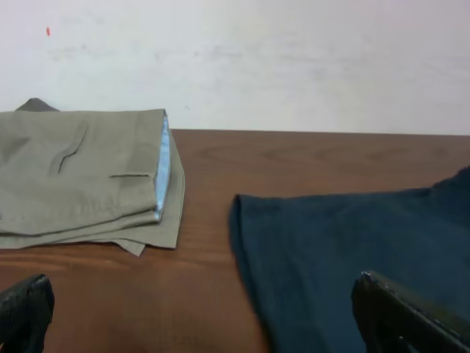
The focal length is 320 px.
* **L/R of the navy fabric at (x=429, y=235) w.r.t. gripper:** right
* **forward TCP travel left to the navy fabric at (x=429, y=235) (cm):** 22.2
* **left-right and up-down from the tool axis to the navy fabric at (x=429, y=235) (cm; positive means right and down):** (25.6, 14.5)
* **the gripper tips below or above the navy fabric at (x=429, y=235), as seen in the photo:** below
